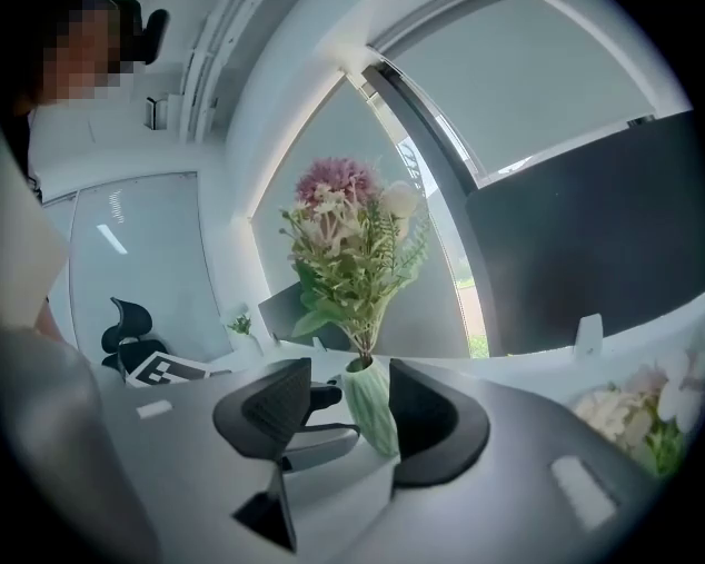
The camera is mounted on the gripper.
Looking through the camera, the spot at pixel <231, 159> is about 38.2 inches away.
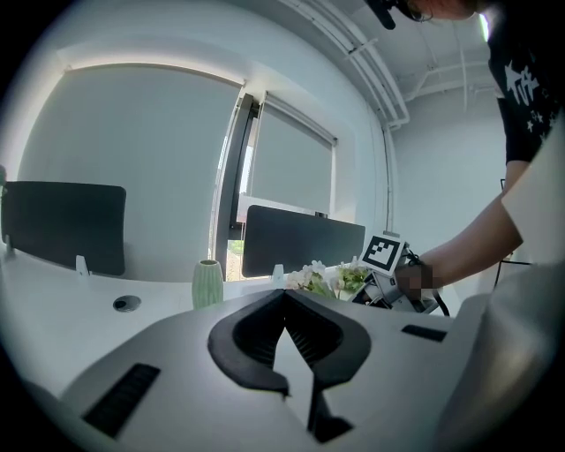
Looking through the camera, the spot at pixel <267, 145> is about 26.6 inches away.
